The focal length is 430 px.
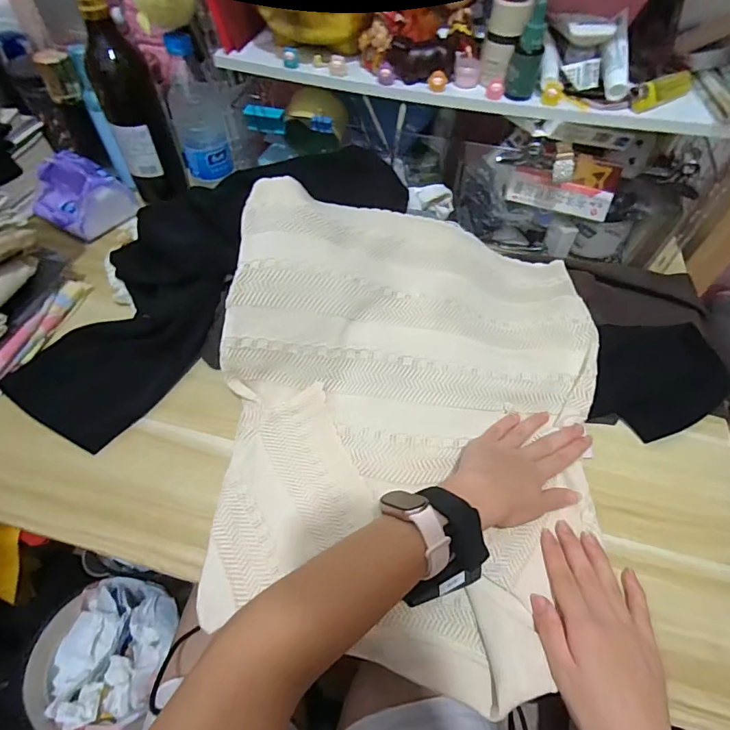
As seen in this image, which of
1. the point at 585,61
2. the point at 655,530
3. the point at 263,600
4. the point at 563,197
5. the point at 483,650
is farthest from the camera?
the point at 563,197

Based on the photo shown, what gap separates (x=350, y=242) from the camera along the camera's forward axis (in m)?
0.474

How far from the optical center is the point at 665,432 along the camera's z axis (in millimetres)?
454

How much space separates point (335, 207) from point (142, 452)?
0.325 metres

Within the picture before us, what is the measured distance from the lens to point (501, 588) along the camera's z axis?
1.173 ft

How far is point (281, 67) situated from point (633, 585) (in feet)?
2.080

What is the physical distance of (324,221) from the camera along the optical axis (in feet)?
1.538

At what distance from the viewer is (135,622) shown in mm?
761

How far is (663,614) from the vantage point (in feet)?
1.164

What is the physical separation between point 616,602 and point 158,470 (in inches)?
16.20

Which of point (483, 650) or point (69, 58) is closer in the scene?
point (483, 650)

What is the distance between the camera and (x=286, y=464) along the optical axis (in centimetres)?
41.8

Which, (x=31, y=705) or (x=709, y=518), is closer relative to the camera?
(x=709, y=518)

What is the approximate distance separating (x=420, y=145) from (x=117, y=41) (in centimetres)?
40.3

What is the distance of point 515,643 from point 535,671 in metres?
0.021

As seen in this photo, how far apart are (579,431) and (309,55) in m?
0.510

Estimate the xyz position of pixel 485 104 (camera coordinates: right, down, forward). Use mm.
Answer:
(135, -292, 486)

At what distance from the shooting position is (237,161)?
0.624 meters

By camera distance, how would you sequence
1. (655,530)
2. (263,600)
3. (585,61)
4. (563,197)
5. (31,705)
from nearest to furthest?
(263,600) < (655,530) < (585,61) < (563,197) < (31,705)

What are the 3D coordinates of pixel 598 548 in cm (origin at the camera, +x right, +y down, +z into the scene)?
(20.1, 15.8, 37.3)

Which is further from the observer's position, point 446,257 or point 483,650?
point 446,257

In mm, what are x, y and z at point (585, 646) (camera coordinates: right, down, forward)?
(160, 204, 315)

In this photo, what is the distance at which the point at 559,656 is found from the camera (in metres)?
0.320
